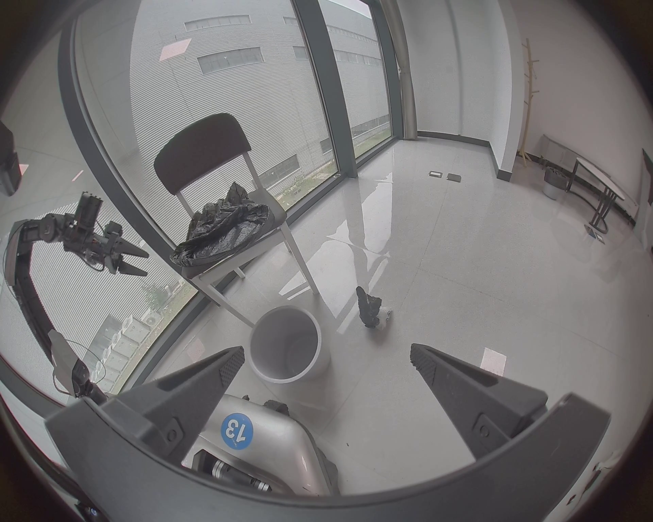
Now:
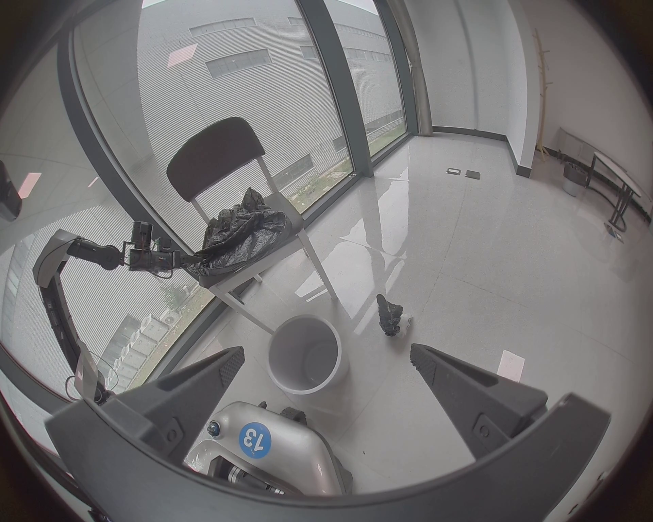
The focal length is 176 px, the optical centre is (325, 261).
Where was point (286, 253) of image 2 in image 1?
[269, 246]
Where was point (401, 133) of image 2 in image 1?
[386, 136]
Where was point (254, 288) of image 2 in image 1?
[236, 284]
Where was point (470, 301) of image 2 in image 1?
[448, 296]
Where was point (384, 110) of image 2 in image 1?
[371, 114]
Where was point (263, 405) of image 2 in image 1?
[246, 398]
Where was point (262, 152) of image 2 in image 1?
[249, 148]
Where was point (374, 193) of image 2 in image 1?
[358, 193]
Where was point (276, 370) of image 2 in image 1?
[258, 361]
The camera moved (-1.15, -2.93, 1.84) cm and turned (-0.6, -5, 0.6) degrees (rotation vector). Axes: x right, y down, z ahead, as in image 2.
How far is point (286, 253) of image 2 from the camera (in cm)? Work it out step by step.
In image 1: (269, 246)
Lens distortion: small
With the camera's turn undone = (269, 246) rotated by (0.6, 5, -0.6) degrees = (285, 245)
Shift in y = 245 - 253 = -8 px, too small to triangulate
Depth by eye ≈ 54.6 cm
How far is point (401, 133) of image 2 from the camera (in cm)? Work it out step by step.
In image 1: (386, 136)
Lens distortion: too large to triangulate
Depth by eye ≈ 192.3 cm
